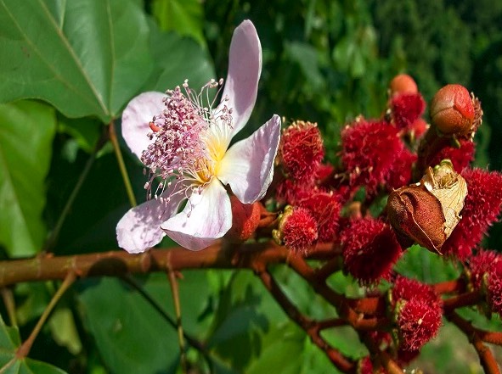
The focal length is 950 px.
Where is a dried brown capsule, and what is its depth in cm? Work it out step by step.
Pixel: (428, 207)
Edge pixels: (401, 241), (456, 173)
Apparent span = sqrt((456 - 401)^2 + (241 - 173)^2) = 87 px
True span ≈ 1.4 cm
Distance = focal length * true span / apparent span = 950 * 1.4 / 87 = 15.3 cm
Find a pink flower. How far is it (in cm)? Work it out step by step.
Pixel: (200, 154)
Edge pixels: (142, 251), (256, 30)
Apparent span = sqrt((256 - 142)^2 + (251 - 30)^2) = 249 px
True span ≈ 4.8 cm
Distance = focal length * true span / apparent span = 950 * 4.8 / 249 = 18.3 cm
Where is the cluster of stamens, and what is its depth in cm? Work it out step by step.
Pixel: (186, 141)
Edge pixels: (162, 198), (211, 80)
Apparent span = sqrt((211 - 162)^2 + (198 - 80)^2) = 128 px
True span ≈ 2.5 cm
Distance = focal length * true span / apparent span = 950 * 2.5 / 128 = 18.6 cm
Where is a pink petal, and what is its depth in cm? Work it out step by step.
Pixel: (243, 74)
Edge pixels: (235, 133), (248, 20)
Apparent span = sqrt((248 - 235)^2 + (133 - 20)^2) = 114 px
True span ≈ 2.2 cm
Distance = focal length * true span / apparent span = 950 * 2.2 / 114 = 18.3 cm
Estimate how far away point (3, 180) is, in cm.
23.3
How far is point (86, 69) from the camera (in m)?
0.205
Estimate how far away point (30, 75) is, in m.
0.190
